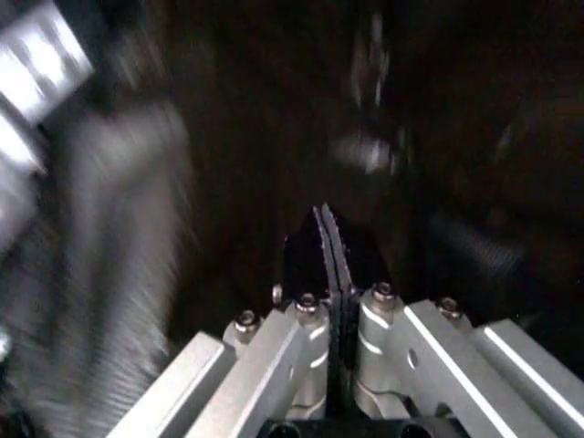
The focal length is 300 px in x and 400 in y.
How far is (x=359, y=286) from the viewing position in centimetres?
9.5

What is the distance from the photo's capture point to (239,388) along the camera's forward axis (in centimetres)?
6.4

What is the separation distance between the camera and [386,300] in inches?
3.44

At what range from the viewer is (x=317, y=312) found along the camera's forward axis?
8.6 cm

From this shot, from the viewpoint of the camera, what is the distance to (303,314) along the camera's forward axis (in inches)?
3.36

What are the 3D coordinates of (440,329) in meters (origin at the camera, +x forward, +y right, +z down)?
(0.072, 0.037, 0.020)

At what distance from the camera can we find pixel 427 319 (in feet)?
0.248

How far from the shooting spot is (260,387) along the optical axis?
6.5cm

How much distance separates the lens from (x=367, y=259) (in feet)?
0.348

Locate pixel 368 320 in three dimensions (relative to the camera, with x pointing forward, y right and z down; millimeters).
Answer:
(88, 24, 23)

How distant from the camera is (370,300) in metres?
0.090
